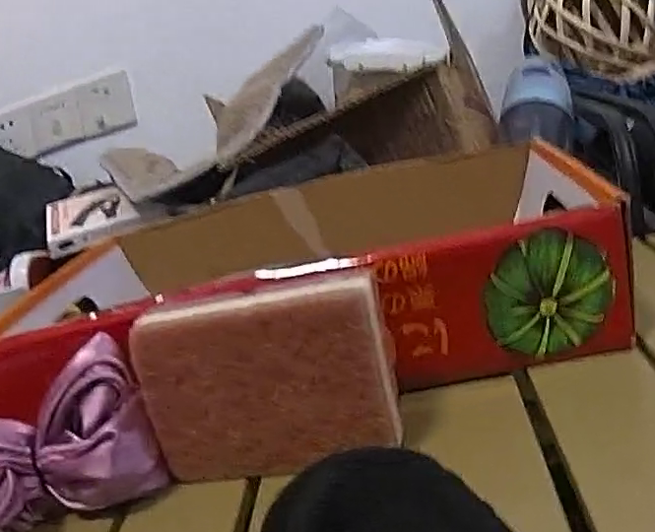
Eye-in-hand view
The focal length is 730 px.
what depth is the red box at (507, 305) at
[centimetres] Format: JSON
=> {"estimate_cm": 31.3}
distance camera the sponge at (271, 384)
[centimetres] Format: JSON
=> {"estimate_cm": 27.6}
How far is the point at (553, 329) away from the point at (392, 338) in centimetres? Format: JSON
=> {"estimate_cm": 7.2}
Checking: how far is the bow from my camera right now in centimetres? Format: JSON
=> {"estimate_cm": 29.1}
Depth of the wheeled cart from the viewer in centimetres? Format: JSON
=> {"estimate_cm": null}
